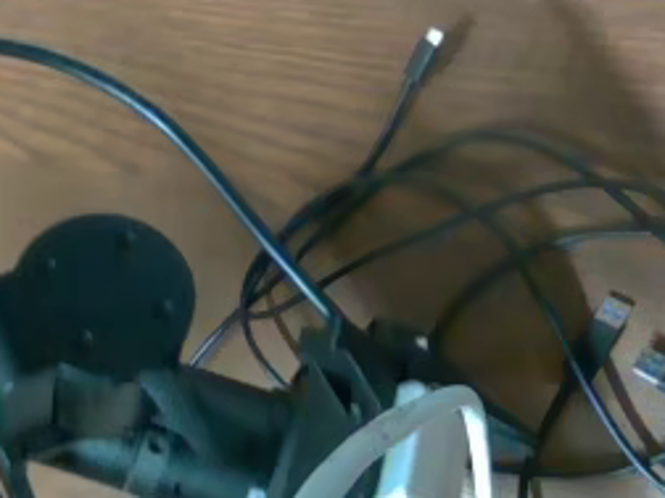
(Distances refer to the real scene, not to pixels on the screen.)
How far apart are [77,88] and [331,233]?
224 millimetres

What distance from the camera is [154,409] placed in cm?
29.2

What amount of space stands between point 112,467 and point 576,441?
227 mm

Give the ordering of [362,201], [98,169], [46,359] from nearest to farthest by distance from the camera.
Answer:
[46,359] < [362,201] < [98,169]

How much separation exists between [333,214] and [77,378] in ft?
0.843

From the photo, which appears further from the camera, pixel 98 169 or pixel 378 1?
pixel 98 169

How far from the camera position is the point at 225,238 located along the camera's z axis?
1.699 feet

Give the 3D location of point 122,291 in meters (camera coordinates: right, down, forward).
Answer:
(-0.066, 0.013, 0.265)

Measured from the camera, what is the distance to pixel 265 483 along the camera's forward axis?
312 mm

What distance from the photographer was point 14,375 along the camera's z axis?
23.9 centimetres

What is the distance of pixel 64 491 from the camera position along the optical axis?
1.785 feet

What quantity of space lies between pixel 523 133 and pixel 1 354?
0.981 feet

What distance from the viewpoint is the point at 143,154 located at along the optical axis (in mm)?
551

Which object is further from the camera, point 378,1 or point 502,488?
point 378,1

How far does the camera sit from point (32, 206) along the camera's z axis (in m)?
0.587

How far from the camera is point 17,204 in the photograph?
1.952 feet

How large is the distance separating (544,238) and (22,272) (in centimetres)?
27.2

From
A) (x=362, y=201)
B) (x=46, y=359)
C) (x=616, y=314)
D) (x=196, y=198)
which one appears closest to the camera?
(x=46, y=359)

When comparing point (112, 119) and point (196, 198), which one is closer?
point (196, 198)

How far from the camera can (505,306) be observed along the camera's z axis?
44.5cm

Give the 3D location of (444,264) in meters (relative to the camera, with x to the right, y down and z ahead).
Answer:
(0.056, 0.009, 0.461)

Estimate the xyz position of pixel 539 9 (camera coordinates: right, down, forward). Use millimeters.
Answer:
(100, -119, 460)

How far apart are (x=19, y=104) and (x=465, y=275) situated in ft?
1.153
